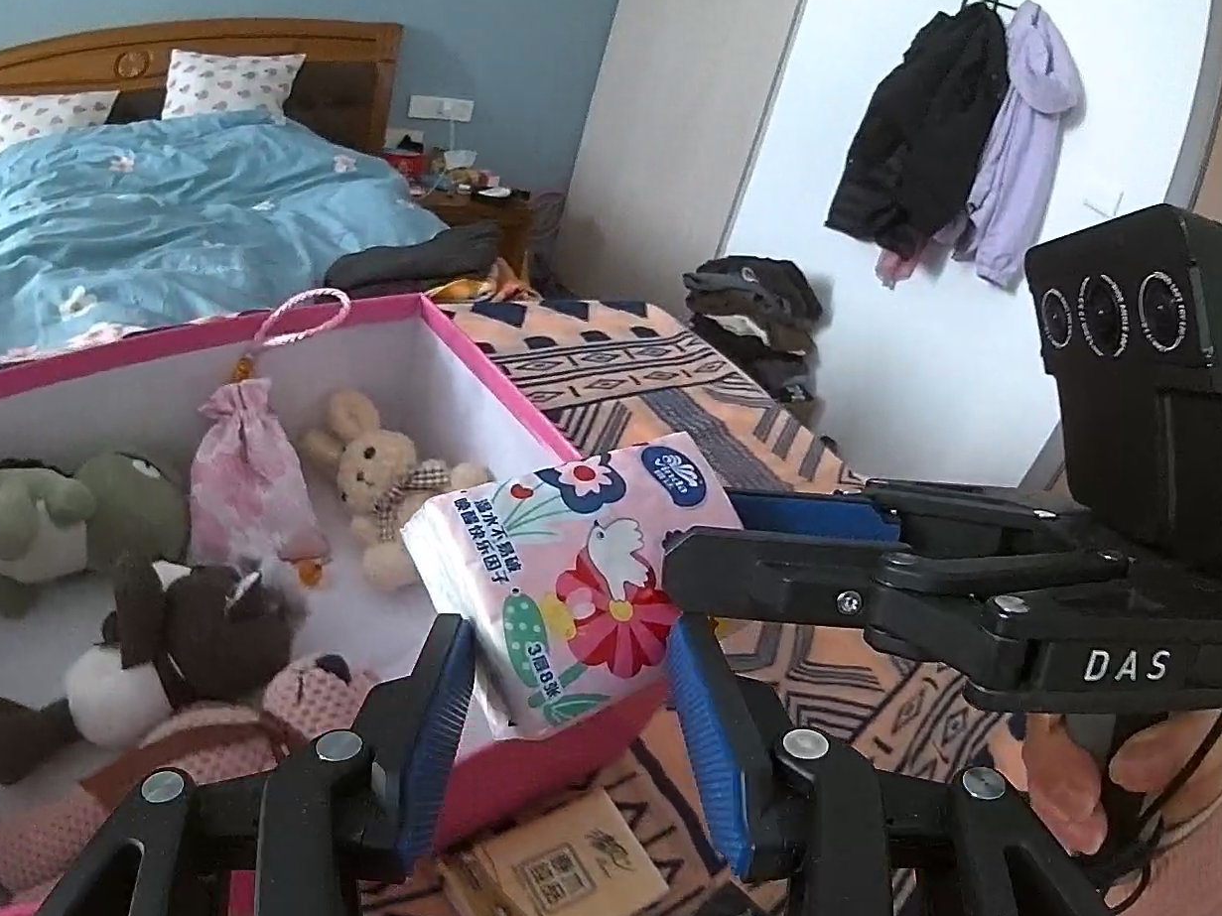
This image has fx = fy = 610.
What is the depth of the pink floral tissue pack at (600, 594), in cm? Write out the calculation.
Real size ≈ 5.1 cm
Opposite edges: (543, 466), (642, 689)
Size in pixels = √((642 - 543)² + (689 - 466)²) = 244 px
Depth = focal length · real size / size in pixels = 610 · 5.1 / 244 = 12.8 cm
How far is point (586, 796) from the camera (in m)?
0.220
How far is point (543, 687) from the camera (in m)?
0.110
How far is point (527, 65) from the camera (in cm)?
192.6
